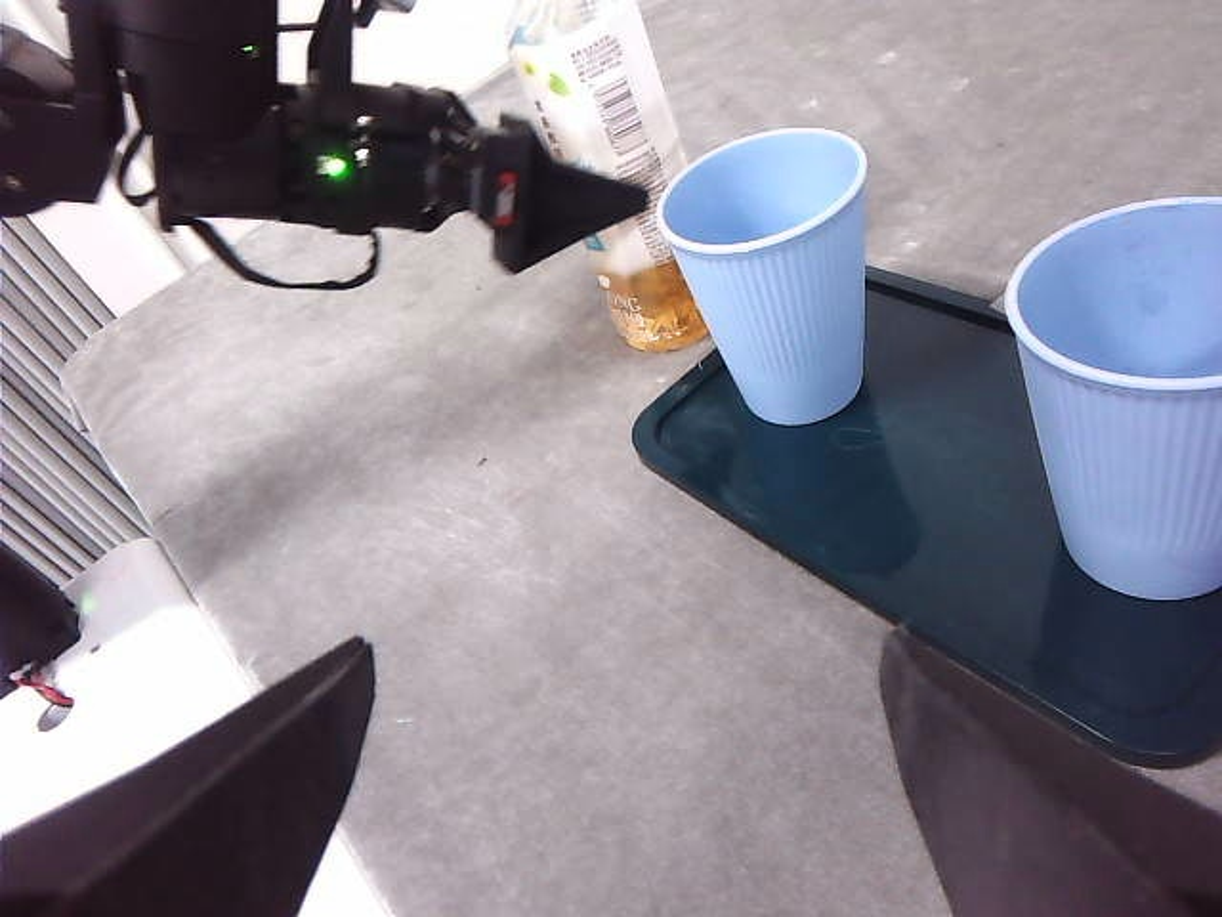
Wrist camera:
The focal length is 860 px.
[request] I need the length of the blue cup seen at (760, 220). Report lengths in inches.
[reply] 4.8 in
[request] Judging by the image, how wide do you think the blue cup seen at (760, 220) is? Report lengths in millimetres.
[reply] 71 mm
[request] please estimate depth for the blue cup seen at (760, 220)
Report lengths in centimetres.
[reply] 37.8 cm
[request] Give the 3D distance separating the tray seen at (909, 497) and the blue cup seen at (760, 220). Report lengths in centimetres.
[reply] 13.6 cm
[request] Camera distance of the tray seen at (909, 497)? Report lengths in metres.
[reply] 0.346 m
